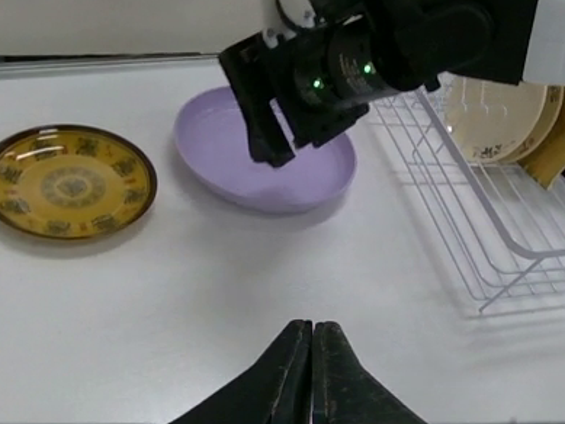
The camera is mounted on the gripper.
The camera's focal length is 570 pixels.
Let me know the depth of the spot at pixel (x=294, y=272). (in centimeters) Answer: About 53.4 cm
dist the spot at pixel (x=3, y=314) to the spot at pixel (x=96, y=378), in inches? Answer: About 3.5 in
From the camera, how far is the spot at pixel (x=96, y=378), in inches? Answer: About 16.7 in
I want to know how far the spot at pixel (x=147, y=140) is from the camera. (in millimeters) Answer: About 619 mm
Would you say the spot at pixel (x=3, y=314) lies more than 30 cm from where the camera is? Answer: Yes
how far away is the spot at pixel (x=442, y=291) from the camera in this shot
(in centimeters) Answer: About 55.9 cm
